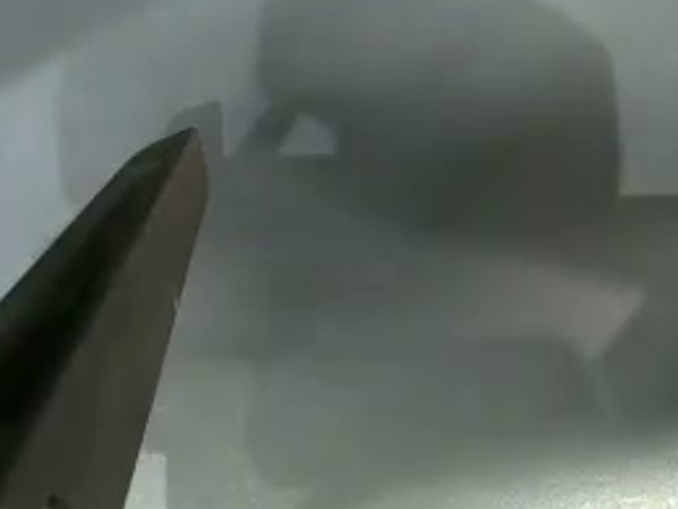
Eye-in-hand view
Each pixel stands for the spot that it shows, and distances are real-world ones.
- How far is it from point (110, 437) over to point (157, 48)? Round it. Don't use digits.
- seven centimetres
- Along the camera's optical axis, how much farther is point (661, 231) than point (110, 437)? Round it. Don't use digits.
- three centimetres
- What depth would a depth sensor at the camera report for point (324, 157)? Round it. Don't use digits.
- fourteen centimetres
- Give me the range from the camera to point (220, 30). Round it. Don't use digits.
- fifteen centimetres
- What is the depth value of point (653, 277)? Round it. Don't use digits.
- fourteen centimetres
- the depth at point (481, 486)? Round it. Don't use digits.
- fourteen centimetres
